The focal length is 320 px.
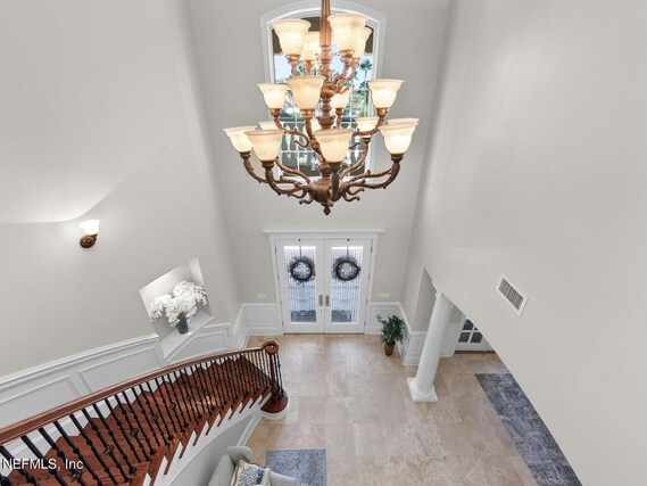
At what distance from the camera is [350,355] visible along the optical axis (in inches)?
229

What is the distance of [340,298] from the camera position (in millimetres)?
6006

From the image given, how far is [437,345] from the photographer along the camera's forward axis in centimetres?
463

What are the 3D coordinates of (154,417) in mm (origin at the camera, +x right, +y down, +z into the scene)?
(-1439, 1475, 2671)

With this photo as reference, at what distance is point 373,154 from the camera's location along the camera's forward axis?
4658 mm

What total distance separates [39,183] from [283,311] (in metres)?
4.20

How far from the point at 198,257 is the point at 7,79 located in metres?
2.61

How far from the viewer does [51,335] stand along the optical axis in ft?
9.61

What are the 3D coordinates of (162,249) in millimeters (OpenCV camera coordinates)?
(-2004, 85, 3906)

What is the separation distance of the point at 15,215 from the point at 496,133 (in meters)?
4.04

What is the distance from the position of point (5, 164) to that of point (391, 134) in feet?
9.53

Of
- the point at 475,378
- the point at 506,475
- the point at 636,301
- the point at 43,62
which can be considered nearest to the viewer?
the point at 636,301

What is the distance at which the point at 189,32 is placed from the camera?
3739mm

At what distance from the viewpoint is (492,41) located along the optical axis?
2823 millimetres

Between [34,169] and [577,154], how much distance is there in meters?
3.99

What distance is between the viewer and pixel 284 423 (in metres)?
4.63

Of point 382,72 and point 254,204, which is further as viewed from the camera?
point 254,204

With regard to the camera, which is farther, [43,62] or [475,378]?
[475,378]

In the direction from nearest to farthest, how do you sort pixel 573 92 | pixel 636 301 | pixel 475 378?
1. pixel 636 301
2. pixel 573 92
3. pixel 475 378

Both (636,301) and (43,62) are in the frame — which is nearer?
(636,301)

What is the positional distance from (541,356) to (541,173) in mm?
1306

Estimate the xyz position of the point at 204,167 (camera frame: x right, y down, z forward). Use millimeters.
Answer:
(-1575, -988, 4157)

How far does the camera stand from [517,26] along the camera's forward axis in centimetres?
248
